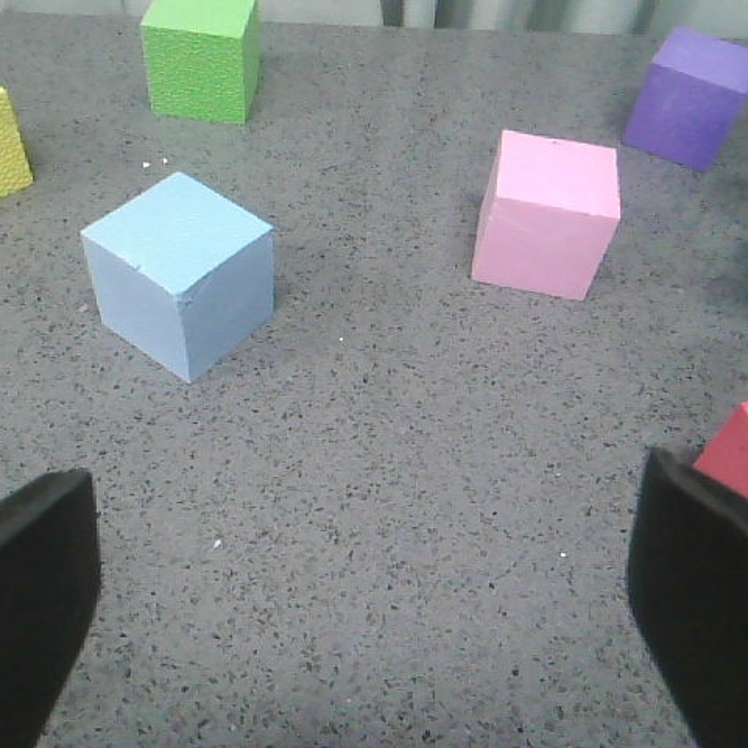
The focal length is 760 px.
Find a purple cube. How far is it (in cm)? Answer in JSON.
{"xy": [700, 77], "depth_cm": 47.0}
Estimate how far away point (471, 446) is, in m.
0.35
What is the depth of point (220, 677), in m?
0.28
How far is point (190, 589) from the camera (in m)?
0.29
